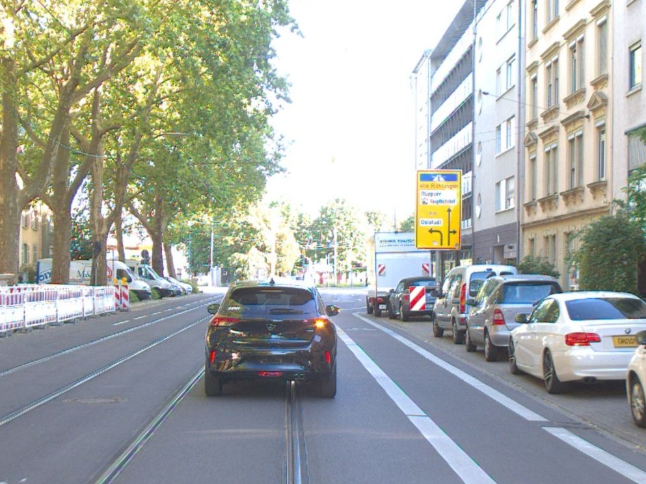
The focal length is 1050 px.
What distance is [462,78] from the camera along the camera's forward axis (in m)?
73.0

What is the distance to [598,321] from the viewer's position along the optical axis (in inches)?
559

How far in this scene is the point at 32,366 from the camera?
17214 millimetres

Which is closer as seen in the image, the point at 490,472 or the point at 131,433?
the point at 490,472

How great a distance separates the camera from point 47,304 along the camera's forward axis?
1236 inches

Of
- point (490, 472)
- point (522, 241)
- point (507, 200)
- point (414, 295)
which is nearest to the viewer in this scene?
point (490, 472)

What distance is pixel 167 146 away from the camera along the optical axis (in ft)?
209

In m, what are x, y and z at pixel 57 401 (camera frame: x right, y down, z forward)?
(-3.18, 1.82, 12.53)

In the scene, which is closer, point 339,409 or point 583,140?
point 339,409

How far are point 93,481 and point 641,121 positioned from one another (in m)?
27.2

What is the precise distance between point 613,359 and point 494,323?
5956 mm

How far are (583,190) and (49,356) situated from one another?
24022mm

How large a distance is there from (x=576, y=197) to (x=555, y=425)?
1130 inches

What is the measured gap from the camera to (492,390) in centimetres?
1495

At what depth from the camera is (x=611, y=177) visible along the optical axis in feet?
113

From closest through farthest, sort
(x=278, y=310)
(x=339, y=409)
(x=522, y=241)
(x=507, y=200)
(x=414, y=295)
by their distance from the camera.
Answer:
(x=339, y=409)
(x=278, y=310)
(x=414, y=295)
(x=522, y=241)
(x=507, y=200)

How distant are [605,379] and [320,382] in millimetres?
4333

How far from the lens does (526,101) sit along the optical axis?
156 ft

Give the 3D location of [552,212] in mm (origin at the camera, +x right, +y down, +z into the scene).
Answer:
(9331, -1140, 42774)

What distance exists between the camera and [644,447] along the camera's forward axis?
10.2 m

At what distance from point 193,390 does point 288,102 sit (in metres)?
36.5

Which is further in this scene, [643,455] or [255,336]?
[255,336]

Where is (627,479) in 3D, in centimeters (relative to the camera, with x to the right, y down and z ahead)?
(245, 182, 842)
